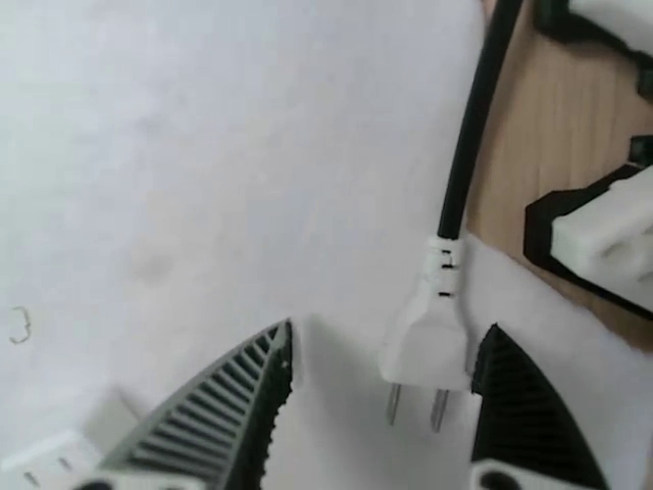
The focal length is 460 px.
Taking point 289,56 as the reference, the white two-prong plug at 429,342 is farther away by 0.021 metres.
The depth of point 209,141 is 0.113 metres.
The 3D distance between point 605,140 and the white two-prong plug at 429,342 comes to 0.066 metres.
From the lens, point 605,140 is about 0.112 metres away.
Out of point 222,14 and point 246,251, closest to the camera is point 222,14.
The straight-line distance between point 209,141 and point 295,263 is 0.038 metres.
